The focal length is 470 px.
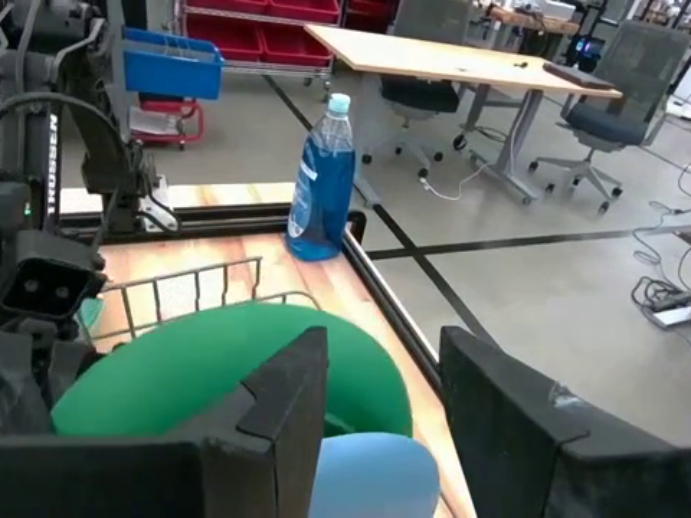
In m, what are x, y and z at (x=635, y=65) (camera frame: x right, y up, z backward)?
(1.868, 1.247, -2.994)

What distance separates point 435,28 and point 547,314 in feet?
6.621

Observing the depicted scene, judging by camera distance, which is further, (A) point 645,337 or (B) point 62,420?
(A) point 645,337

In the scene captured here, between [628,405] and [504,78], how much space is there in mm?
1698

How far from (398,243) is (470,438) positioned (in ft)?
7.570

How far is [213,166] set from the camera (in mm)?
2675

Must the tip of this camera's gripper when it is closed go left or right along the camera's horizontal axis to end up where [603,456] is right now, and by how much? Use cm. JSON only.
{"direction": "right", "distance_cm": 1.9}

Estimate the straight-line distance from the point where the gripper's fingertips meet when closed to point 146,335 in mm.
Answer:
175

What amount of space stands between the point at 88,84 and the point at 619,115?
3.404 m

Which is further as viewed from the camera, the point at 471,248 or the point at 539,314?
the point at 471,248

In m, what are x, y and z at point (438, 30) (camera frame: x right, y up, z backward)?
(0.610, 1.501, -3.059)

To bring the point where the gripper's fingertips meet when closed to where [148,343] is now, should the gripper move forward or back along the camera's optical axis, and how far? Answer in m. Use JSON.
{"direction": "forward", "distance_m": 0.130}

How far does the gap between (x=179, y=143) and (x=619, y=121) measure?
2795 mm

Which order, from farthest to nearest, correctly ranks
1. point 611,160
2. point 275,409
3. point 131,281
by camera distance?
1. point 611,160
2. point 131,281
3. point 275,409

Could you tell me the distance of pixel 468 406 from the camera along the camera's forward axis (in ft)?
0.285

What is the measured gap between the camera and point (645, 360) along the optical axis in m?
2.027

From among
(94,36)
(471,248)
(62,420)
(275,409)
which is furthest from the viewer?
(471,248)

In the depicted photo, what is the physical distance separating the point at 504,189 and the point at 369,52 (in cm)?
140.4

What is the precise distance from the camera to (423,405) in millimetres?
613

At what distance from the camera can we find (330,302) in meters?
0.740

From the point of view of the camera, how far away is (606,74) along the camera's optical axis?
121.27 inches

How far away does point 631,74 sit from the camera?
3014 millimetres

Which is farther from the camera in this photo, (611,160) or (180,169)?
(611,160)

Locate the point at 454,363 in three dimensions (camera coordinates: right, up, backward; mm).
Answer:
(22, -21, -94)

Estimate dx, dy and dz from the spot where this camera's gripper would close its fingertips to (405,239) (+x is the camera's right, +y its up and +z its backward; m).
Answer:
(0.299, 0.119, -2.309)

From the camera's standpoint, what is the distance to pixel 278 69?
3717mm

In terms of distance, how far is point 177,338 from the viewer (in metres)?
0.241
